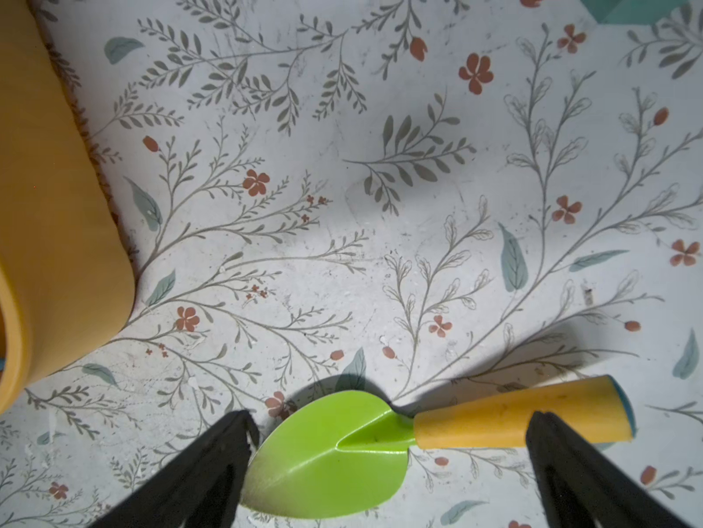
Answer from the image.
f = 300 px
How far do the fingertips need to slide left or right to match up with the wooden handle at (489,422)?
Right by 4.8 centimeters.
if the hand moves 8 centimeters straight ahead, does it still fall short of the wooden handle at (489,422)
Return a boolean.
False
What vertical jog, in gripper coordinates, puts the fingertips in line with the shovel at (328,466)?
Down by 10.3 centimeters.
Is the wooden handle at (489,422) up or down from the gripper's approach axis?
Down.
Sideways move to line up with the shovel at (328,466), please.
Left by 4.1 centimeters.
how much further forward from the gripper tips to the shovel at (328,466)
Roughly 4.9 centimeters.
